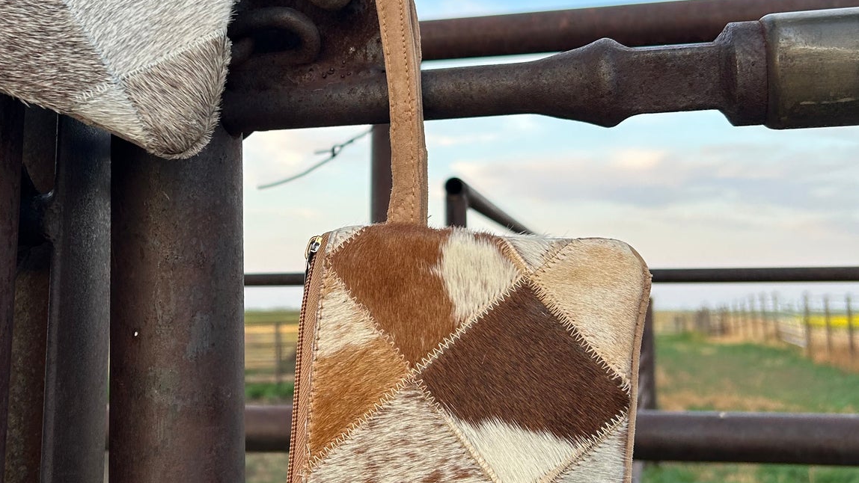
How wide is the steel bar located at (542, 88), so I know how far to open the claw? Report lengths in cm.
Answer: 2.6
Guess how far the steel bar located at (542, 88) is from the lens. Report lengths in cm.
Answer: 58.1
